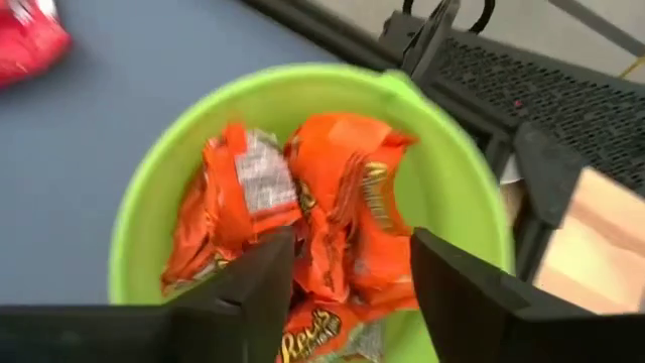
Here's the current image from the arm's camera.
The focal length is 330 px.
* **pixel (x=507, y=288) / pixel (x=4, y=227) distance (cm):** 27.5
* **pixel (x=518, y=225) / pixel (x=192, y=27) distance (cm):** 27.7
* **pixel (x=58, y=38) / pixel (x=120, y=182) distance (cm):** 9.5
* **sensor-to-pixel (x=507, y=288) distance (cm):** 6.6
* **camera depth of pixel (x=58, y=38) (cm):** 20.1
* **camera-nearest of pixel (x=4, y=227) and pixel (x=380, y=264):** pixel (x=380, y=264)
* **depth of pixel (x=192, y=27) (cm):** 23.3
